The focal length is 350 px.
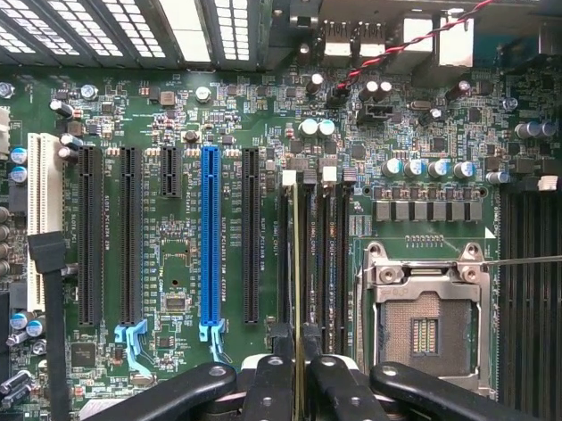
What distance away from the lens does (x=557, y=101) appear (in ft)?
0.665

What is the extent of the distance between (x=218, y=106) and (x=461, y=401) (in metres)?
0.165

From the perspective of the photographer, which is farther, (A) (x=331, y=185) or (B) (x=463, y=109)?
(B) (x=463, y=109)

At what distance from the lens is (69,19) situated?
13.9 centimetres

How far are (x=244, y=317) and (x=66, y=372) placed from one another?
98 millimetres

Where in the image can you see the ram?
[297,263]

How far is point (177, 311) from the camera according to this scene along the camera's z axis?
185mm

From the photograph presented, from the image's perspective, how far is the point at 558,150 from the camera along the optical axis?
20.2 centimetres

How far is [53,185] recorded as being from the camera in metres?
0.171

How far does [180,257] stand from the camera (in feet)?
0.609

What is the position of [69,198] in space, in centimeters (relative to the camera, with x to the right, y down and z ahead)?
(-11.1, -0.6, 18.1)

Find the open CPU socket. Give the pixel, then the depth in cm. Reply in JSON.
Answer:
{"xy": [422, 330], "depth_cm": 19.2}

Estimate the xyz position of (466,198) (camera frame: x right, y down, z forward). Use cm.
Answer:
(10.5, -0.7, 19.7)

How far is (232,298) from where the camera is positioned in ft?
0.614

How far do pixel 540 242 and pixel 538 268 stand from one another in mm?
15

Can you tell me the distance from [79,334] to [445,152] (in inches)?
8.72

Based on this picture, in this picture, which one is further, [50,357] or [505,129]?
[505,129]

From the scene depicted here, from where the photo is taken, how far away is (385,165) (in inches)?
7.42
